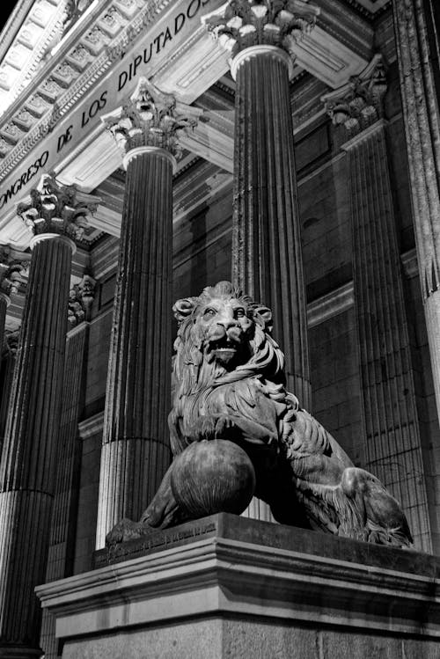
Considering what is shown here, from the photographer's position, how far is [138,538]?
4637 millimetres

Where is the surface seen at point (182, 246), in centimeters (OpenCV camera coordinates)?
(-112, -247, 2252)

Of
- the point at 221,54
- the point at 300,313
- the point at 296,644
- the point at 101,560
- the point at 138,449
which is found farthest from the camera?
the point at 221,54

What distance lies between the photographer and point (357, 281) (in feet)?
47.5

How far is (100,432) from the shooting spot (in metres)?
23.1

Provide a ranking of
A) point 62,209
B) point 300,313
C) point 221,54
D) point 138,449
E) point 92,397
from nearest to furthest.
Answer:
point 300,313 < point 138,449 < point 221,54 < point 62,209 < point 92,397

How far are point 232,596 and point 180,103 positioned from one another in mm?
15077

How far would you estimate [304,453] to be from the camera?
4.91 metres

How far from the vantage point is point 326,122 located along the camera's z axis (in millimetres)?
18188

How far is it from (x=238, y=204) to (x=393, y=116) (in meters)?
5.19

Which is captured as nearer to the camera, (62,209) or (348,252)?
(348,252)

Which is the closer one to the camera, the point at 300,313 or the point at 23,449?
the point at 300,313

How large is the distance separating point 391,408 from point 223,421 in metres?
8.63

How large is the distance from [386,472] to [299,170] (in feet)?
29.6

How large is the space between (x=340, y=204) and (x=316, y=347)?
11.1 ft

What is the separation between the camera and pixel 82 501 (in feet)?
75.8

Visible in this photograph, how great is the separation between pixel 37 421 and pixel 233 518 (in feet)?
46.5

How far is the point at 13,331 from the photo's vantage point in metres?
29.0

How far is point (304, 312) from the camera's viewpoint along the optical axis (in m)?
11.3

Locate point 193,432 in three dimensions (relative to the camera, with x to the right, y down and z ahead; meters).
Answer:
(-0.17, 0.65, 4.74)

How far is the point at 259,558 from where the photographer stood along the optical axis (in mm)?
3738

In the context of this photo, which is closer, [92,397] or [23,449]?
[23,449]

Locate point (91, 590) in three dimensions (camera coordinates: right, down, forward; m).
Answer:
(-0.75, 1.53, 4.41)
